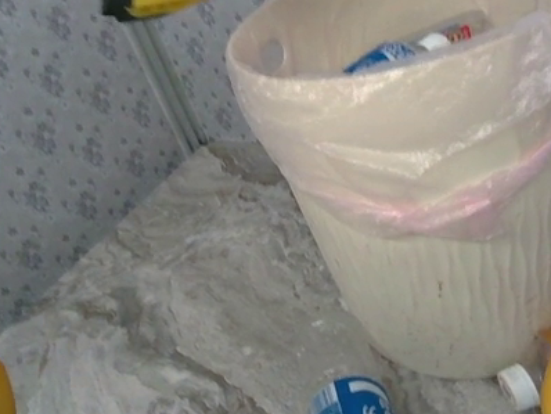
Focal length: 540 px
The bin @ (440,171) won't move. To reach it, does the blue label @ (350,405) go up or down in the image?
Up.
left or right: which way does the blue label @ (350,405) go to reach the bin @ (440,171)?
Right.
